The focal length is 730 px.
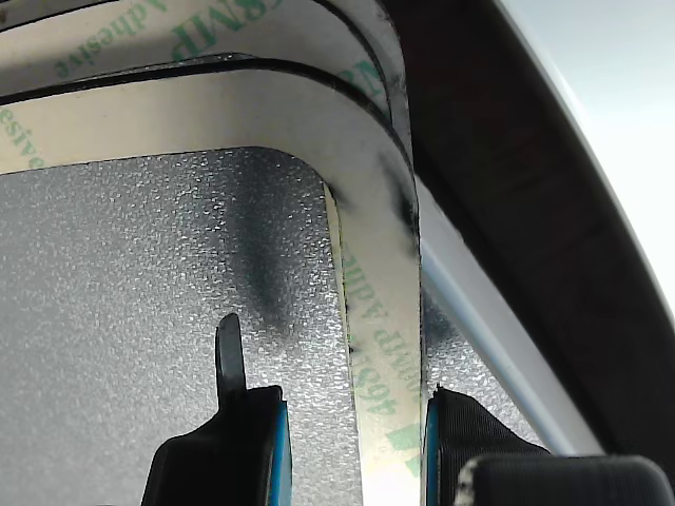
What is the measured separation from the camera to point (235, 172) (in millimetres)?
118

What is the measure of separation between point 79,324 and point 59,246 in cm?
1.8

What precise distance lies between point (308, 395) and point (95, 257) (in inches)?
1.97

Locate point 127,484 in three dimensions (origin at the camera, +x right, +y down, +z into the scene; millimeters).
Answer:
(-54, 52, 163)

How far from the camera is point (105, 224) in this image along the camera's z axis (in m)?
0.12

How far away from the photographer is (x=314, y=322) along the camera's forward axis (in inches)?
5.27

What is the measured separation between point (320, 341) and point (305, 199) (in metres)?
0.03

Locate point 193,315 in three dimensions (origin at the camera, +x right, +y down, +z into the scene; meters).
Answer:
(-0.029, 0.009, 0.134)

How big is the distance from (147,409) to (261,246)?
49 millimetres

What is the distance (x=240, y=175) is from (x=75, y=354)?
5.6 cm

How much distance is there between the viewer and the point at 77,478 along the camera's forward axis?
0.535 ft

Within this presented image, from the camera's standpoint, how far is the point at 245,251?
0.414 ft

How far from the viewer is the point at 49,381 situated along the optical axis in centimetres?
14.6

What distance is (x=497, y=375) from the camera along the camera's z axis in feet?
0.47

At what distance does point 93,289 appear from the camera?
132mm

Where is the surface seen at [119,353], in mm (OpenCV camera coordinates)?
(-47, 17, 140)

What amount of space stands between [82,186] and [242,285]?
34 mm

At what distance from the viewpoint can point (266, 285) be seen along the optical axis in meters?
0.13
